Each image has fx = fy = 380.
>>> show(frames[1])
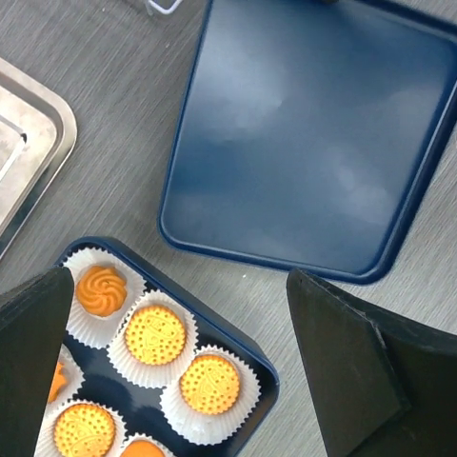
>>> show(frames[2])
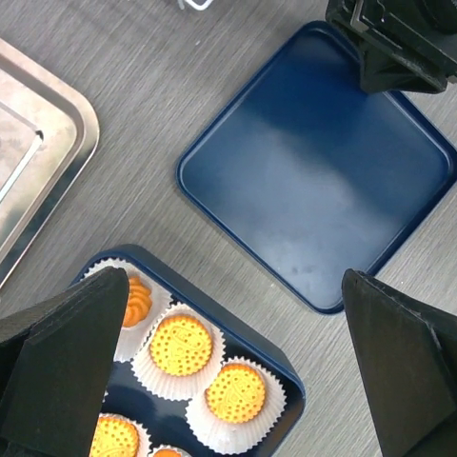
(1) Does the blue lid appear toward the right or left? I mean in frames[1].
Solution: Right
